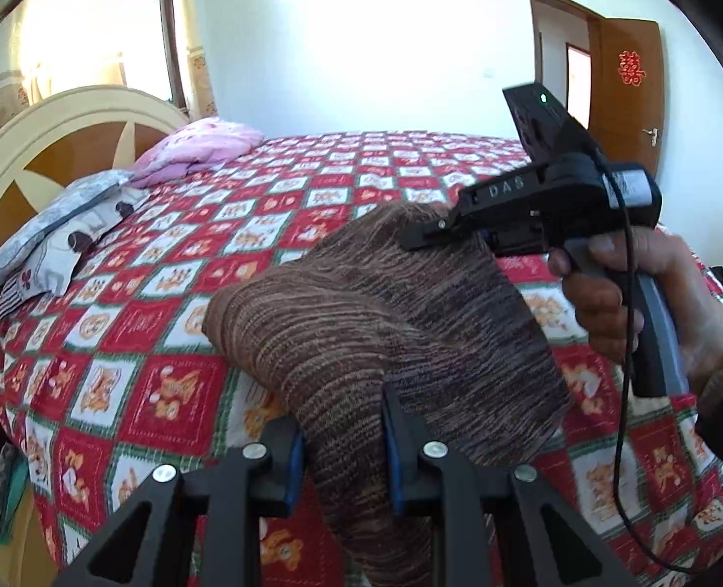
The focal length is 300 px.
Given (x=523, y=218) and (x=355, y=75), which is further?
(x=355, y=75)

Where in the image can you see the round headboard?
[21,147]

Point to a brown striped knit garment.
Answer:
[353, 325]

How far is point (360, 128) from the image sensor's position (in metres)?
2.028

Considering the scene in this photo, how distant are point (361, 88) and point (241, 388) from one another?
2.299 metres

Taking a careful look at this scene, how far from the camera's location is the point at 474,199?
0.499ft

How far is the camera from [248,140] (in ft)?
3.696

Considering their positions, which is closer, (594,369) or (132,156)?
(594,369)

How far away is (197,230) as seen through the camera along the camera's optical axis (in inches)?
18.72

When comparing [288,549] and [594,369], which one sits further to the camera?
[594,369]

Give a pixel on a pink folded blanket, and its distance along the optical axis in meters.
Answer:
(199, 147), 0.931 meters

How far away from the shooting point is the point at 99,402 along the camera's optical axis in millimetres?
187

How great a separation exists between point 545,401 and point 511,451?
0.128 feet

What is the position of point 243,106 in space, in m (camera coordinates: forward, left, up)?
(1.852, 0.865, 1.448)

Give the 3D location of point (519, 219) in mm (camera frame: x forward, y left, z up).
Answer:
(137, -82, 39)

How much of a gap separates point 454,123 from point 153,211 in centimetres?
218.0

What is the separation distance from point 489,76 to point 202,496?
2.685m

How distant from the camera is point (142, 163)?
89.9 centimetres

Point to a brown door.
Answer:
(624, 93)

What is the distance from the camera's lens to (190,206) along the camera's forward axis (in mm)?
600

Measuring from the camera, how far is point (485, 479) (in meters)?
0.065
